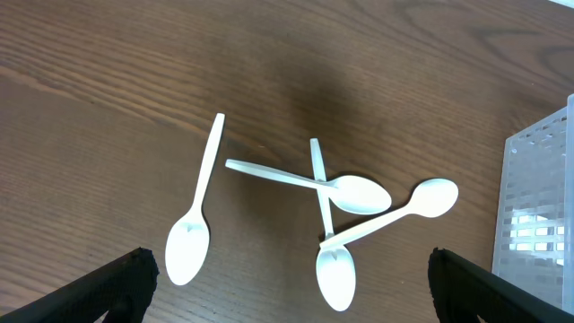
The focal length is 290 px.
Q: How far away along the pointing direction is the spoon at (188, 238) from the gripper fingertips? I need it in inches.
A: 5.4 inches forward.
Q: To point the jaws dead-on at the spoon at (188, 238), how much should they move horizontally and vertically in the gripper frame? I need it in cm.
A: You'd move 9.1 centimetres left and 10.7 centimetres down.
